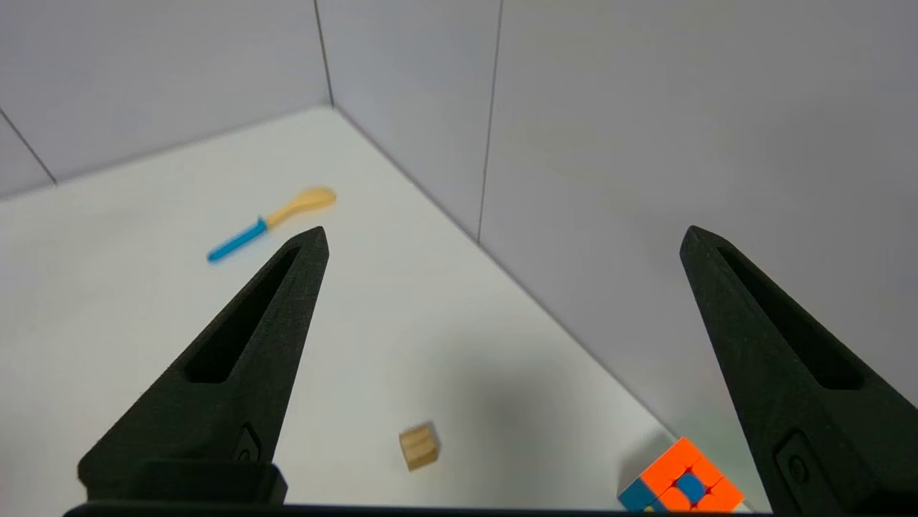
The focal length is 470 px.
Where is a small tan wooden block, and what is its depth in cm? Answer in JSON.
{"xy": [418, 446], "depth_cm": 41.4}
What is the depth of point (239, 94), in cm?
69.4
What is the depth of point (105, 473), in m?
0.062
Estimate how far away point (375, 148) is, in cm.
72.9
